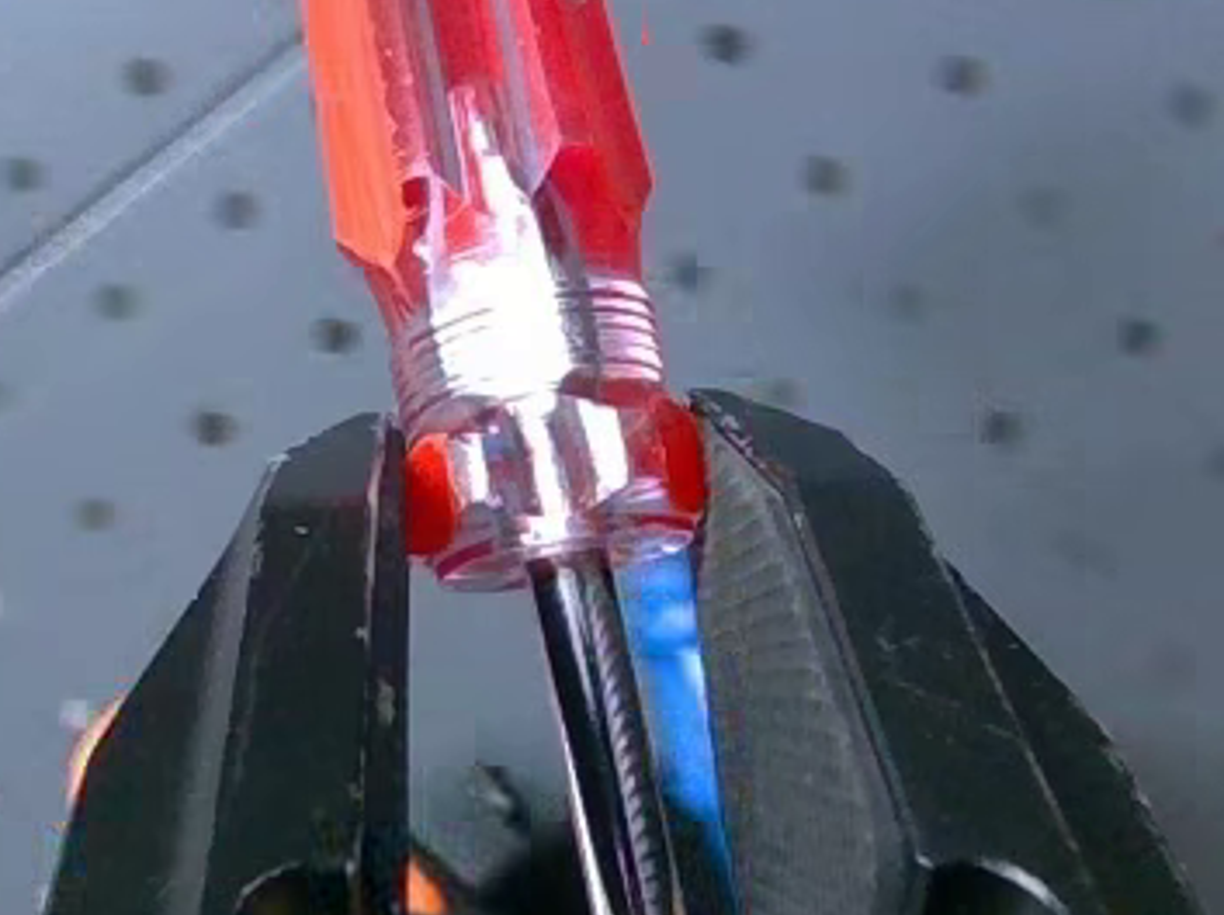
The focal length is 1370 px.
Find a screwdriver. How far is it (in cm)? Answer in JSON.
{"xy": [476, 116], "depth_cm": 10.3}
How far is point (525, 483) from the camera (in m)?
0.10
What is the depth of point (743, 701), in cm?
8.4
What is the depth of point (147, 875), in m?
0.06
